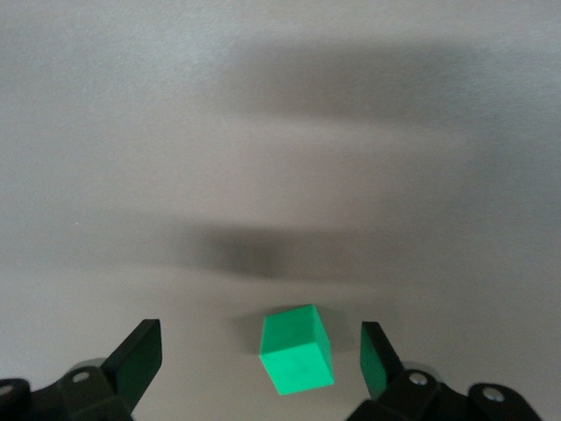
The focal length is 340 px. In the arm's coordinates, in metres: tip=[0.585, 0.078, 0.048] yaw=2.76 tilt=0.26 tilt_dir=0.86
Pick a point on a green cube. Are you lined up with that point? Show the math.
Green cube: at (294, 354)
Going straight down, the gripper lands at: (272, 288)
Offset right in the picture ≈ 0.014 m
Offset up in the picture ≈ -0.022 m
Picture right, in the arm's axes = (cos(yaw), sin(yaw)) = (cos(2.76), sin(2.76)) = (-0.928, 0.372)
Picture up, in the arm's axes = (-sin(yaw), cos(yaw)) = (-0.372, -0.928)
Move = offset right × picture right + offset up × picture up = 0.014 × (-0.928, 0.372) + (-0.022) × (-0.372, -0.928) = (-0.005, 0.026) m
Target = tip + move = (0.585, 0.078) + (-0.005, 0.026) = (0.580, 0.104) m
Distance to move = √((-0.005)² + 0.026²) = 0.026 m
Lined up (within 0.02 m)? 0.026 ≥ 0.02, so no
